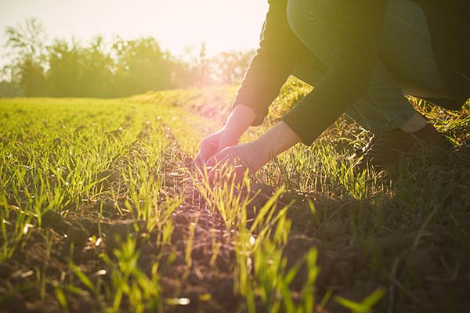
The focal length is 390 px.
### Depth-wise, the surface at (260, 102) or the surface at (436, 1): which comes first?
The surface at (436, 1)

### How far from the dark boot at pixel (396, 145) is the surface at (341, 8) in cm?
40.1 cm

### Estimate the distance from the camera to the dark boot. Use cm.
105.3 cm

### Please tell me the depth of the surface at (226, 139) as seen from the camera. Use cm.
101.8 cm

### what is distance of the surface at (341, 8) to the camera
Use cm.
87.8 cm

